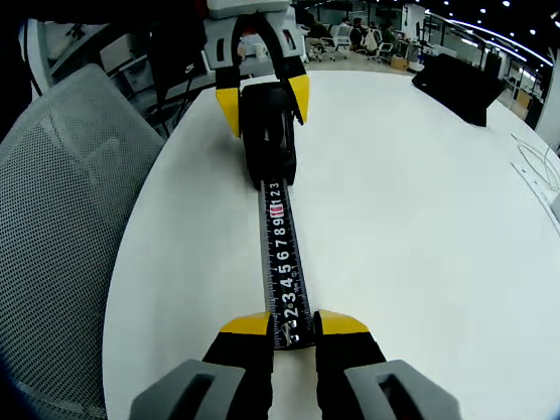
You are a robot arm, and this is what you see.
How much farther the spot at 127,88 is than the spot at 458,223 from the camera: 34 in.
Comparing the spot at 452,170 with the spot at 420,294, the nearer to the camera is the spot at 420,294.
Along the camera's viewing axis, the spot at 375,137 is 10 in out.
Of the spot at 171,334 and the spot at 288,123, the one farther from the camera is the spot at 288,123.
